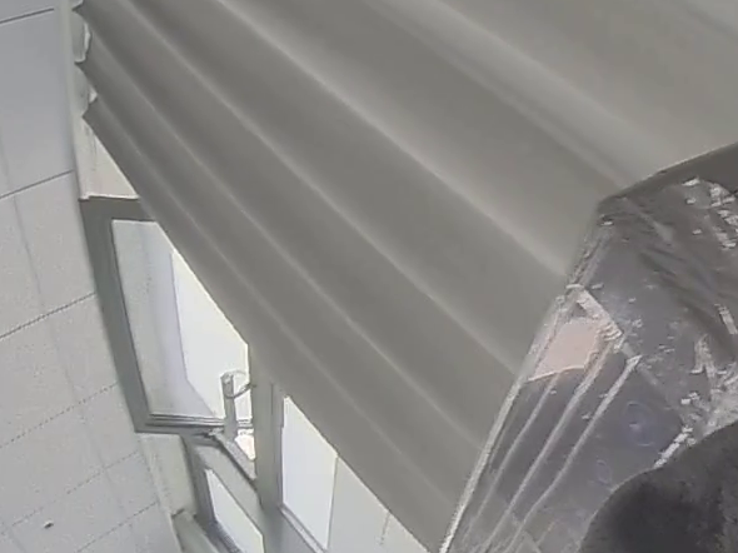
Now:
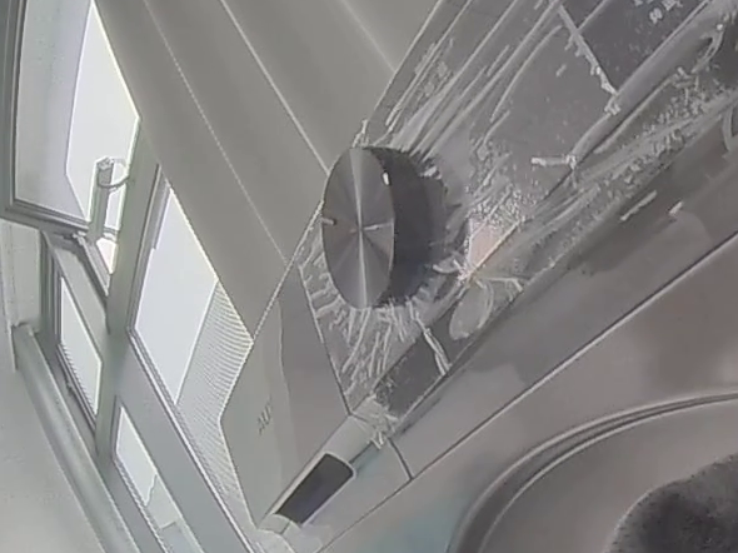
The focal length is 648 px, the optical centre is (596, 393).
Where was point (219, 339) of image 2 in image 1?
[351, 493]
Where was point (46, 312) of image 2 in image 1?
[200, 498]
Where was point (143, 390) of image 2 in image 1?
[300, 550]
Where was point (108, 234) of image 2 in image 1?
[243, 429]
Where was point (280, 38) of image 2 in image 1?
[351, 291]
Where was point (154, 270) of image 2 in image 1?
[288, 453]
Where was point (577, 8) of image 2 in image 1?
[530, 532]
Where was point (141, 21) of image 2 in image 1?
[230, 280]
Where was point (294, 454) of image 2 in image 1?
out of view
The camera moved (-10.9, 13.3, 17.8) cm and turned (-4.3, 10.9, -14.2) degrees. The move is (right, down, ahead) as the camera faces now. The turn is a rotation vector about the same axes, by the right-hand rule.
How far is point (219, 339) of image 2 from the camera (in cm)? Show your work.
Match in image 1: (351, 493)
Lens distortion: too large to triangulate
Depth ≈ 191.1 cm
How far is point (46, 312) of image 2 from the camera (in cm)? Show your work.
Match in image 1: (200, 498)
Lens distortion: too large to triangulate
Depth ≈ 276.7 cm
